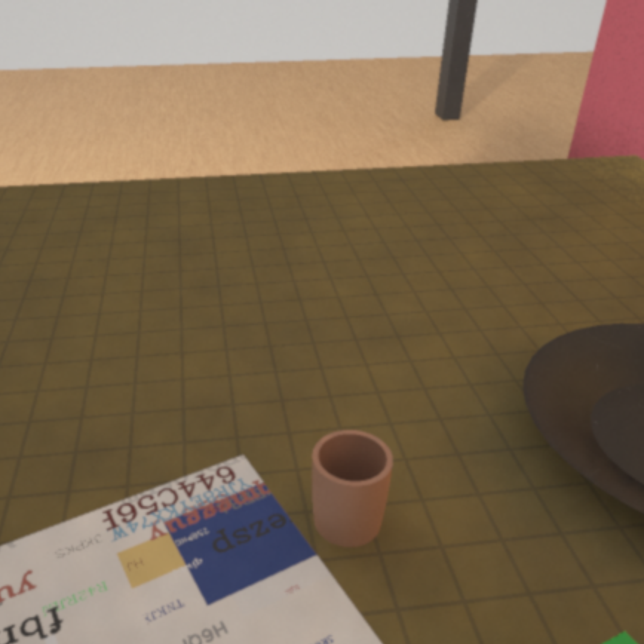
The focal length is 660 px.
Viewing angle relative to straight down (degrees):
58
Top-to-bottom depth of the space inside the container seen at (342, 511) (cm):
3.5
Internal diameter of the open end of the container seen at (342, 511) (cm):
2.8
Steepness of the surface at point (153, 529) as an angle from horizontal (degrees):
0
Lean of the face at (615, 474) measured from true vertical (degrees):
64
